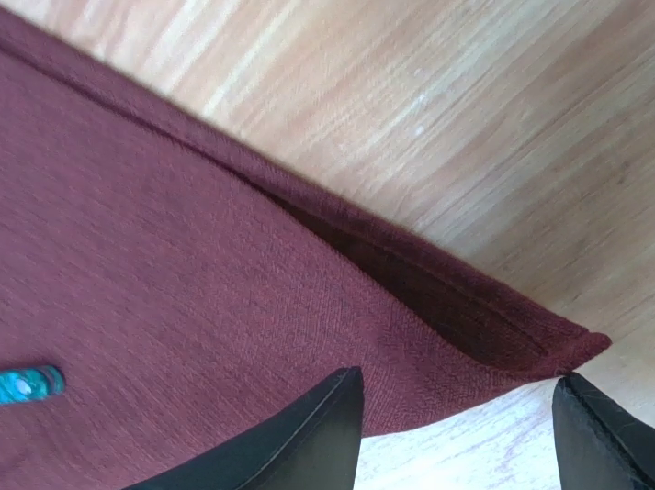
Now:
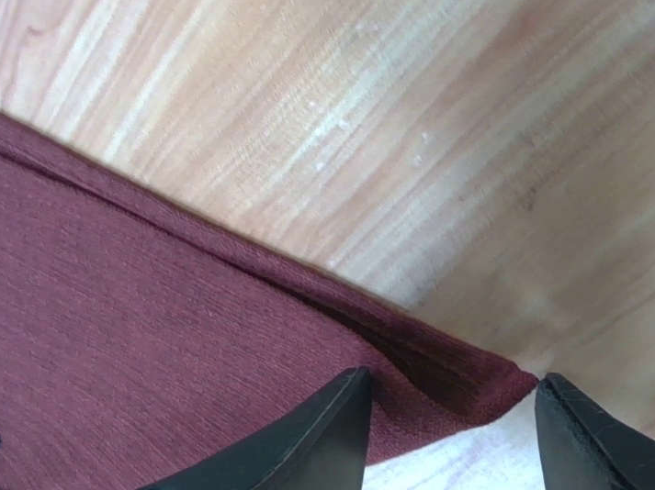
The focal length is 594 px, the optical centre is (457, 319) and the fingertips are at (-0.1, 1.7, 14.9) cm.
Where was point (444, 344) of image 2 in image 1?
[524, 307]
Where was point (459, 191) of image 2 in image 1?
[555, 162]
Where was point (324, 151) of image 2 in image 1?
[425, 117]
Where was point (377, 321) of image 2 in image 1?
[462, 280]
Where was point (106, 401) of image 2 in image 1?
[176, 349]
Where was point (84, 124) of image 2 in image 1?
[187, 78]
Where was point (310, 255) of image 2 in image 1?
[400, 216]
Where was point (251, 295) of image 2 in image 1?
[314, 255]
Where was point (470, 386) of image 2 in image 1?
[540, 348]
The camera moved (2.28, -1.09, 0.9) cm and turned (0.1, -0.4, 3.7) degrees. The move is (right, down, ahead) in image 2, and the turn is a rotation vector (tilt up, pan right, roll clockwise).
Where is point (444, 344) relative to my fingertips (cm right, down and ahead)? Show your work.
In image 1: (524, 307)
Lens distortion: small
With the camera's turn undone = (524, 307) rotated by (-0.1, 0.4, -3.7) degrees = (527, 304)
Shift in x = 527 - 444 = 83 px
Pixels from centre = 527 - 457 = 70 px
Depth = (focal length × move right - pixels from centre × move ahead) / shift = (594 × 2.28 - 70 × 0.9) / 83 = (1354.32 - 63) / 83 = 1291.32 / 83 = 15.6 cm
Right of the camera = (x - centre x) × depth / focal length = (444 - 457) × 15.6 / 594 = -0.3 cm
Down from the camera = (y - centre y) × depth / focal length = (344 - 319) × 15.6 / 594 = 0.7 cm
Offset = (right, down, depth) - fingertips = (-0.3, 0.7, 15.6) - (-0.1, 1.7, 14.9) = (-0.2, -1.0, 0.7) cm
Between the fingers? maybe
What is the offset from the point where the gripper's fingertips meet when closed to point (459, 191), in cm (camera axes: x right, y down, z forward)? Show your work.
In image 1: (555, 162)
Lens distortion: small
With the camera's turn undone = (555, 162) rotated by (-0.1, 0.4, -3.7) degrees = (549, 157)
Shift in x = 549 - 459 = 90 px
Pixels from centre = 549 - 457 = 92 px
Depth = (focal length × move right - pixels from centre × move ahead) / shift = (594 × 2.28 - 92 × 0.9) / 90 = (1354.32 - 82.8) / 90 = 1271.52 / 90 = 14.1 cm
Right of the camera = (x - centre x) × depth / focal length = (459 - 457) × 14.1 / 594 = 0.0 cm
Down from the camera = (y - centre y) × depth / focal length = (191 - 319) × 14.1 / 594 = -3.0 cm
Offset = (right, down, depth) - fingertips = (0.0, -3.0, 14.1) - (-0.1, 1.7, 14.9) = (0.1, -4.7, -0.8) cm
Between the fingers? no
